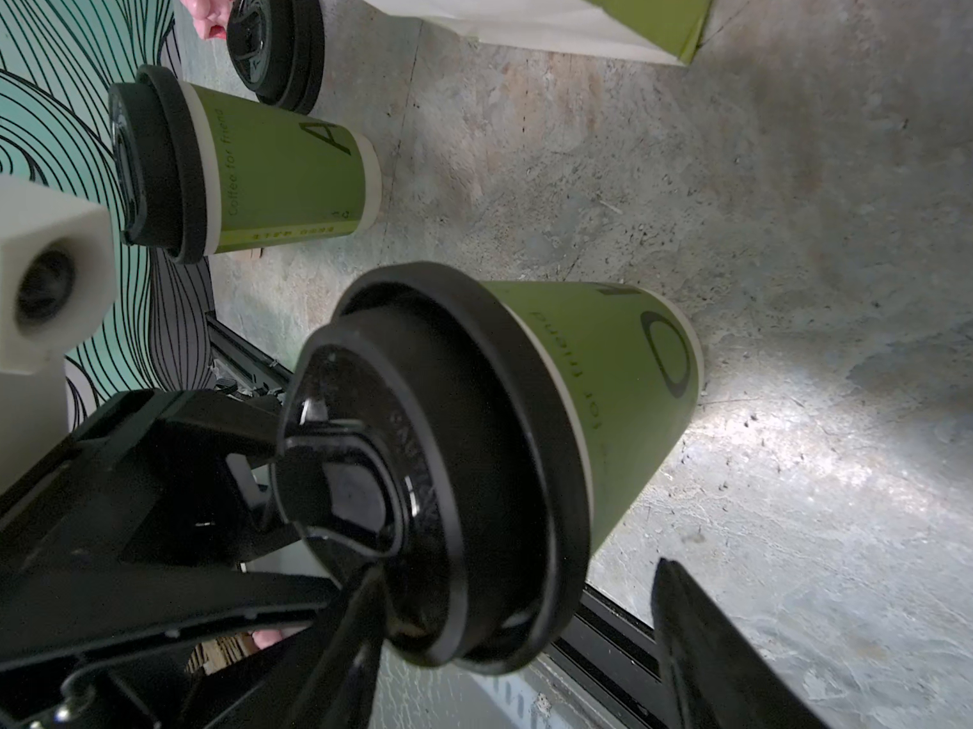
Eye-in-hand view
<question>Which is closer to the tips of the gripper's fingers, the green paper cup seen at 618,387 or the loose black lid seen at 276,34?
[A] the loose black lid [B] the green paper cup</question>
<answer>B</answer>
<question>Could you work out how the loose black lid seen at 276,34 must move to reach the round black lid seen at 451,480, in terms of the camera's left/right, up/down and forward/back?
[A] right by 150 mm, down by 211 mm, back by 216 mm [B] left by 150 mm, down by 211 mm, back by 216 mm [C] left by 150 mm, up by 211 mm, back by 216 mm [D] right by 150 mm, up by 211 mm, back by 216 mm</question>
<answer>A</answer>
